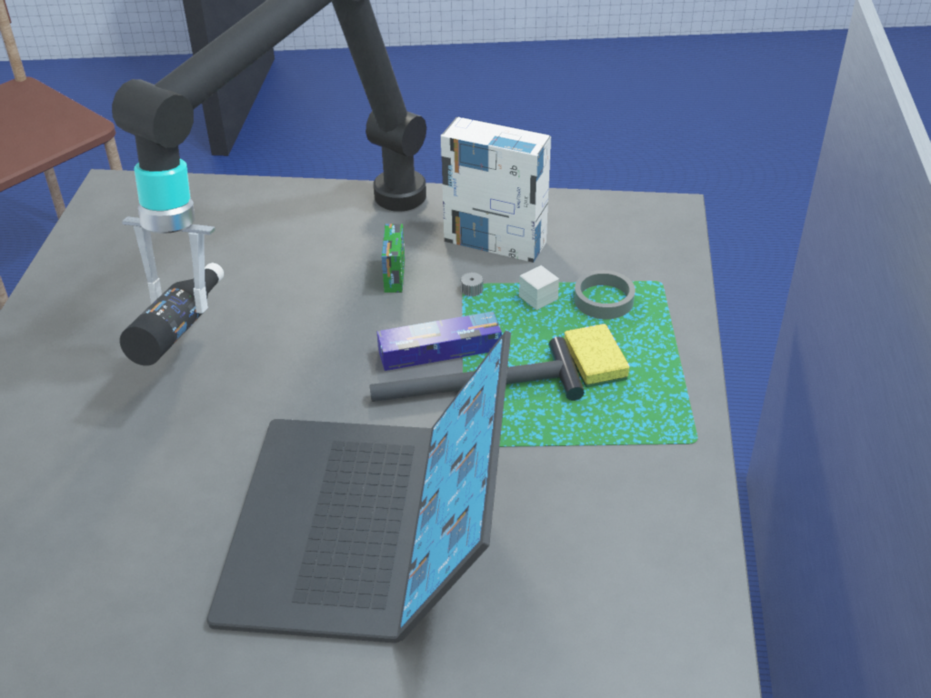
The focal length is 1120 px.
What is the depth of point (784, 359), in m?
2.112
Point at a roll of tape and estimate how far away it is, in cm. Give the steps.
Pixel: (604, 308)
Opposite edges: (575, 294), (634, 294)
Size in pixels = 634 - 575 = 59 px
True size ≈ 9.1 cm
Depth = focal length * true size / size in pixels = 1120 * 9.1 / 59 = 172.7 cm
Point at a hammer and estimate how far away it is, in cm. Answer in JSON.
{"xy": [515, 375], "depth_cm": 158.7}
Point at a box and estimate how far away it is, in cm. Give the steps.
Pixel: (437, 341)
Opposite edges: (378, 351), (500, 330)
Size in pixels = sqrt((500 - 378)^2 + (351 - 330)^2) = 124 px
True size ≈ 18.1 cm
Depth = focal length * true size / size in pixels = 1120 * 18.1 / 124 = 163.5 cm
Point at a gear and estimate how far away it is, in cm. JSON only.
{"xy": [472, 284], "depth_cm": 174.3}
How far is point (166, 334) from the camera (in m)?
1.505
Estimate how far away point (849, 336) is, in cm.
165.0
